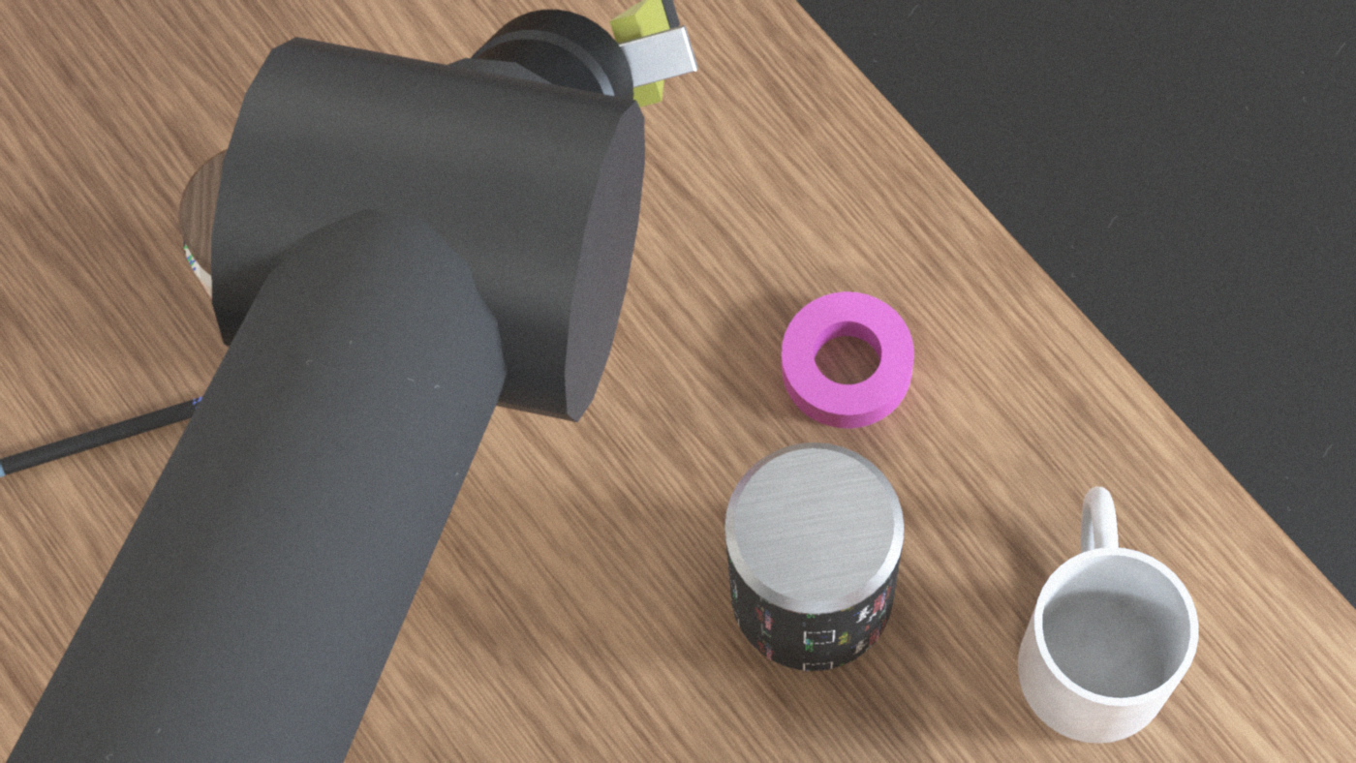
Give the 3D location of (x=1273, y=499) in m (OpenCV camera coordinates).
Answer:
(0.464, 0.092, 1.803)

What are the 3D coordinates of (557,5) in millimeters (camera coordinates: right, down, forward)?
(-61, -190, 1171)

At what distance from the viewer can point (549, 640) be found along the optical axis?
1056 mm

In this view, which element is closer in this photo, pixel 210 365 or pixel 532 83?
pixel 532 83

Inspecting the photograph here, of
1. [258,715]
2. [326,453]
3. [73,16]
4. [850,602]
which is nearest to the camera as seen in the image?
[258,715]

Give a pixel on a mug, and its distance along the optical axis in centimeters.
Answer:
[1106,636], 104.1 centimeters

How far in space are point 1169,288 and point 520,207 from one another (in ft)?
4.212

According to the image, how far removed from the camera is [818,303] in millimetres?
1087

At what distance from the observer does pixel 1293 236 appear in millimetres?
1879

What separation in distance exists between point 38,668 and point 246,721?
53.6 centimetres

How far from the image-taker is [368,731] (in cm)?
104.5

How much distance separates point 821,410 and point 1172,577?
0.184 metres

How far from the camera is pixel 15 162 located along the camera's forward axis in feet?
3.786

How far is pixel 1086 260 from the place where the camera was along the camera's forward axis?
1.880m

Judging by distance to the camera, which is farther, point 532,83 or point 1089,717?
point 1089,717

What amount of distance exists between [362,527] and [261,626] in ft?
0.142

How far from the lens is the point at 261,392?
0.624 metres

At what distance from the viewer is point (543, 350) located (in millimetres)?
672
